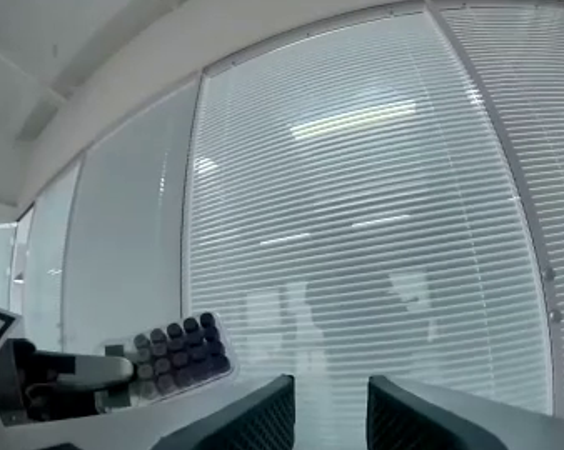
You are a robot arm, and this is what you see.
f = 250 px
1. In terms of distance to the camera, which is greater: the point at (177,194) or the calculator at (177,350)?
point at (177,194)
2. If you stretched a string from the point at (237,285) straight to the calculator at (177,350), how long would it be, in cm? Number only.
51.2
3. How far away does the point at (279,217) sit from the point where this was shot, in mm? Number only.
764
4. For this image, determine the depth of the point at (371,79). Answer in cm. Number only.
76.9
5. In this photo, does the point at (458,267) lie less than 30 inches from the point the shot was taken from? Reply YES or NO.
YES
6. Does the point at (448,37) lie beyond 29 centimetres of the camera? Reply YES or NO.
YES
